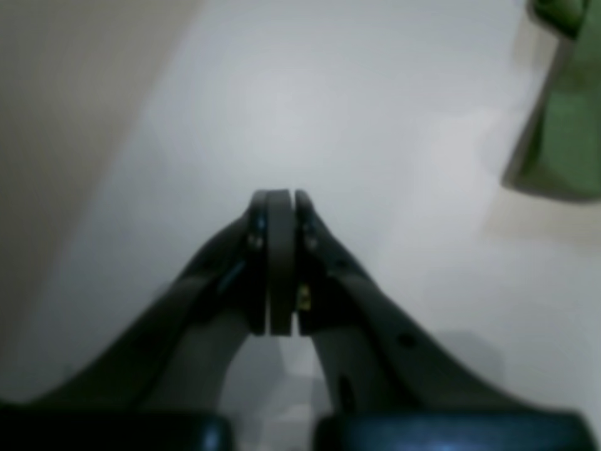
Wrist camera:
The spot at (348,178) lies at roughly 7.1 inches from the camera.
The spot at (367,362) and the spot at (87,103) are 8.8 inches apart.
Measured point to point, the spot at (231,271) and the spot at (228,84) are 5.6 inches apart.
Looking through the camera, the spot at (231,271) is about 3.2 inches away.
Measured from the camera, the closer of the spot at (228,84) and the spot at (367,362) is the spot at (367,362).
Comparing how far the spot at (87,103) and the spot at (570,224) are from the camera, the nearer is the spot at (570,224).
